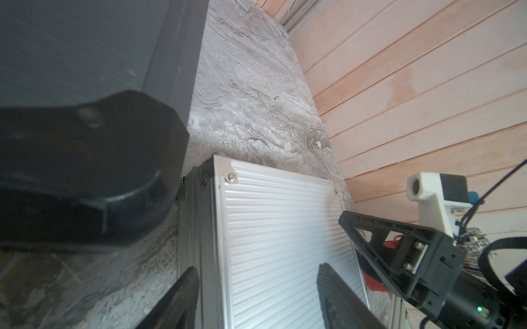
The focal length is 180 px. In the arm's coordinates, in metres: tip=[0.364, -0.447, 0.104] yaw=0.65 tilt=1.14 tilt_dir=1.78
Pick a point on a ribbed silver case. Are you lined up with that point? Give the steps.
Ribbed silver case: pixel (260, 231)
Going straight down, the gripper lands at: (231, 273)
Error right in the picture ≈ 0.024 m
Error up in the picture ≈ 0.026 m
Picture right, in the arm's axes = (cos(yaw), sin(yaw)) = (cos(0.65), sin(0.65)) = (0.796, 0.605)
Picture up, in the arm's axes = (-sin(yaw), cos(yaw)) = (-0.605, 0.796)
Move = error right · picture right + error up · picture up = 0.024 · (0.796, 0.605) + 0.026 · (-0.605, 0.796) = (0.003, 0.035) m
New position = tip + move = (0.364, -0.447) + (0.003, 0.035) = (0.367, -0.412) m
Length of the move = √(0.003² + 0.035²) = 0.035 m
Lined up (within 0.02 m)? 0.035 ≥ 0.02, so no
